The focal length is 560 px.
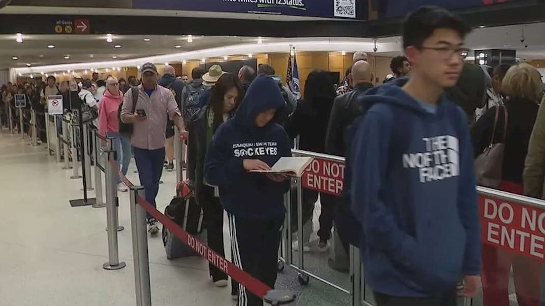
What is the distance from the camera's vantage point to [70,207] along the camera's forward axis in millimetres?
7271

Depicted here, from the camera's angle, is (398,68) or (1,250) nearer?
(398,68)

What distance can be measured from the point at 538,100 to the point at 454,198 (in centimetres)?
203

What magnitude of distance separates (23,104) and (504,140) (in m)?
15.7

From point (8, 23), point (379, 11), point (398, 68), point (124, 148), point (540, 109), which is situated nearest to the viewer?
point (540, 109)

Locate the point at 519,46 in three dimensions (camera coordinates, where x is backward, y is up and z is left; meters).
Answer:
(-17.59, 3.34, -7.79)

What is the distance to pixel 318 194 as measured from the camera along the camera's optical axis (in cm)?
452

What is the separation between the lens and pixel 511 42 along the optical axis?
1598cm

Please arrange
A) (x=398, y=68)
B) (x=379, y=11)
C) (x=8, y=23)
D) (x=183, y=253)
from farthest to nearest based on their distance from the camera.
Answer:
(x=379, y=11) → (x=8, y=23) → (x=183, y=253) → (x=398, y=68)

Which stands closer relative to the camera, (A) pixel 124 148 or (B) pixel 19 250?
(B) pixel 19 250

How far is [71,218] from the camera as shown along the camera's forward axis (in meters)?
6.68

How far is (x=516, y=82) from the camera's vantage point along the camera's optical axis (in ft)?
11.0

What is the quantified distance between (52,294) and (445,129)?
3665 mm

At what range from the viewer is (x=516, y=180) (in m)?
3.41

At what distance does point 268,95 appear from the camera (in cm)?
287

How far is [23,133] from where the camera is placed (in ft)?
54.9

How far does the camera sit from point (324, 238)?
194 inches

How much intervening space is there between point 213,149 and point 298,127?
6.71 feet

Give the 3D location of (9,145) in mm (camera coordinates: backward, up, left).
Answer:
(-15030, 204, 7011)

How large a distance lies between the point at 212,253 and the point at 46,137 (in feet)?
37.2

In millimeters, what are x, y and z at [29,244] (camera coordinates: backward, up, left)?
(-5699, -926, 2452)

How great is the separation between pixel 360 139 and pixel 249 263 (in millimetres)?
1560

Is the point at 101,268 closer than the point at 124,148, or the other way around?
the point at 101,268
